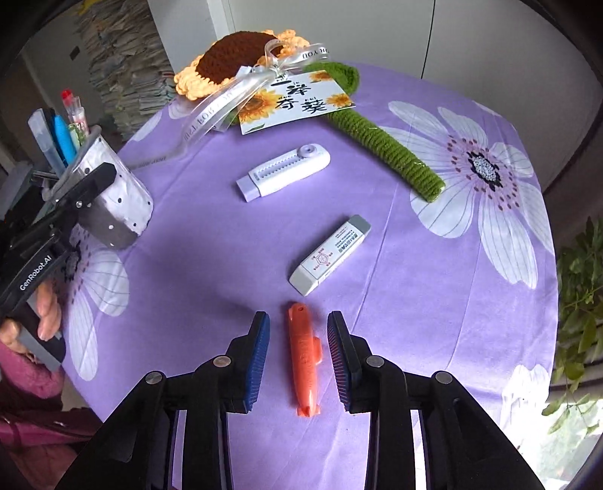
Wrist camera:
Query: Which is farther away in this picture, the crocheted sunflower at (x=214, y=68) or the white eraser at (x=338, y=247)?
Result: the crocheted sunflower
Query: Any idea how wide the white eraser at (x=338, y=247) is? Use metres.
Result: 0.017m
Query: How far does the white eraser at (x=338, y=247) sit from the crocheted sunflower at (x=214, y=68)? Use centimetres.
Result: 28.5cm
